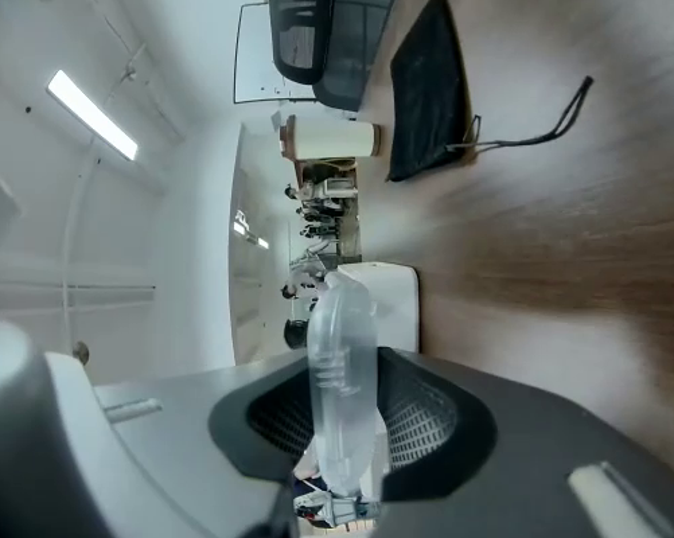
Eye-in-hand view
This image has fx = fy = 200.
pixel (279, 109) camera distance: 265.9cm
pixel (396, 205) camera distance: 29.4cm
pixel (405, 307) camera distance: 23.4cm
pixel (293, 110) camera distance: 271.1cm
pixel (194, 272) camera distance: 255.4cm
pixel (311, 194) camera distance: 378.4cm
